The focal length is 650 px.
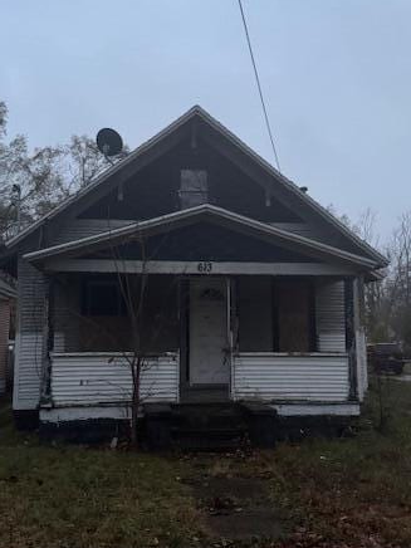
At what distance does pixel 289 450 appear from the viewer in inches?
394

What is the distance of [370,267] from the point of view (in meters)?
11.6

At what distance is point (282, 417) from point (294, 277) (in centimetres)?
261

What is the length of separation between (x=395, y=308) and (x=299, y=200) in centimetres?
4863

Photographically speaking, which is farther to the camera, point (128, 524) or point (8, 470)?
point (8, 470)

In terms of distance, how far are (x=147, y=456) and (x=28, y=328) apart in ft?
14.7

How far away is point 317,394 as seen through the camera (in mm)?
11314

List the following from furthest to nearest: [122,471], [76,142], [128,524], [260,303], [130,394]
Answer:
[76,142], [260,303], [130,394], [122,471], [128,524]

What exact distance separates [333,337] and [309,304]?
2.94ft

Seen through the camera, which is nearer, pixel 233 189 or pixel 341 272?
pixel 341 272

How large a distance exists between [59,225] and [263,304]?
4495 mm

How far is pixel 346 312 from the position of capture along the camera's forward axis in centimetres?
1204

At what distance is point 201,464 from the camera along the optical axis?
30.2ft

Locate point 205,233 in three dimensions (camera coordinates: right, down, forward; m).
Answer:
(0.00, -0.71, 11.41)

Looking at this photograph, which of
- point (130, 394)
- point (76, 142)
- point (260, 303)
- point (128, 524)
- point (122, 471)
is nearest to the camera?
point (128, 524)

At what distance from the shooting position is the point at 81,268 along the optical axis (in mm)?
11029

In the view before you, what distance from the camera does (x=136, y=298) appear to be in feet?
42.2

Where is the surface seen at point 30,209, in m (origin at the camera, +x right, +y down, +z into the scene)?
(-10.88, -4.03, 40.52)

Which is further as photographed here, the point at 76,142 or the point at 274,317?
the point at 76,142

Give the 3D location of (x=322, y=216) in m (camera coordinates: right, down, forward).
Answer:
(2.46, -1.20, 13.75)

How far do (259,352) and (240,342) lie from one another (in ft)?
3.37

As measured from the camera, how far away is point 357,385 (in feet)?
37.8

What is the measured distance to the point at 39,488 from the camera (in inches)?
294
